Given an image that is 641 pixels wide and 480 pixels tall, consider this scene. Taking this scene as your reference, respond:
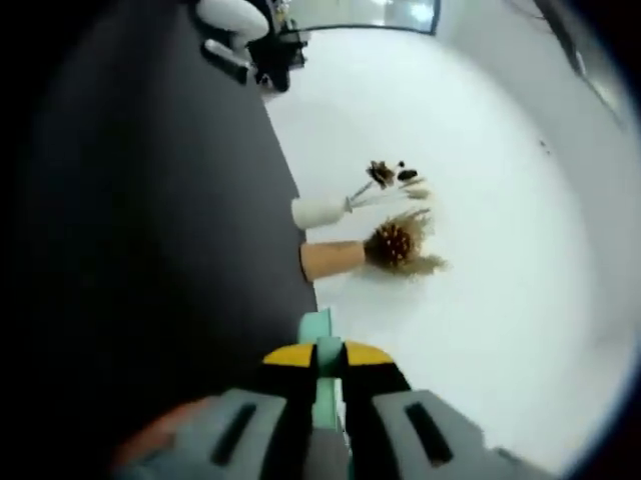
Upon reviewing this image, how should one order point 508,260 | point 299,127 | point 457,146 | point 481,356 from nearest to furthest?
point 481,356, point 508,260, point 457,146, point 299,127

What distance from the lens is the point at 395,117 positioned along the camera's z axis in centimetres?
68.7

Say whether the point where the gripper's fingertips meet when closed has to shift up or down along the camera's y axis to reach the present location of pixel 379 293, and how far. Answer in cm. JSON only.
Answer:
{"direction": "down", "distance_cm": 8.2}

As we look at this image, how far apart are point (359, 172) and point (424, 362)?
1.938 ft

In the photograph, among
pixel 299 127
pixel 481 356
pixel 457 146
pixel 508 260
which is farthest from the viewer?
pixel 299 127

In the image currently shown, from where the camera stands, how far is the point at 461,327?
46.1 cm

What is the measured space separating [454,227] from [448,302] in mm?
218

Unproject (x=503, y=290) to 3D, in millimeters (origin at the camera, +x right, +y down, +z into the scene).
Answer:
(515, 143, 462)

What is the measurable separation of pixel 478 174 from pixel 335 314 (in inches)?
26.11

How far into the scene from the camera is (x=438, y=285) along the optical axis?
0.507 m

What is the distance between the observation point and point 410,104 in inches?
27.71

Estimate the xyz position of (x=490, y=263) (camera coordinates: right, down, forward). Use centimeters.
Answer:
(47.3, 6.2, 49.3)

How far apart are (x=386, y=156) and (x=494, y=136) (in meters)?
0.551

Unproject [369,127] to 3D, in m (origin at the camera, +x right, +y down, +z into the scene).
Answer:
(0.140, -0.424, 0.684)

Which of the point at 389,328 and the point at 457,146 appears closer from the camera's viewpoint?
the point at 389,328

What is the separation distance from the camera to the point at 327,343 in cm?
11.3

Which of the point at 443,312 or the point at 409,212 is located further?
the point at 409,212

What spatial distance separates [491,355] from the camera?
0.413 m

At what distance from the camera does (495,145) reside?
1.973ft

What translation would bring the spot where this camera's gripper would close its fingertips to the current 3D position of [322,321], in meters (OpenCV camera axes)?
(-0.005, 0.015, 0.042)

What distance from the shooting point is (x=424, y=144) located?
63.6 centimetres

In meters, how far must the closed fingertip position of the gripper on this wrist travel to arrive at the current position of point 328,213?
0.312

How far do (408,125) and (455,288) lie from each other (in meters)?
0.596

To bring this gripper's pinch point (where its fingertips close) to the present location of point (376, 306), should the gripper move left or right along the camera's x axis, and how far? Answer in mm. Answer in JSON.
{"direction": "right", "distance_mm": 120}

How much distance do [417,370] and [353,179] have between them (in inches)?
23.11

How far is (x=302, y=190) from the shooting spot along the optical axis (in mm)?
642
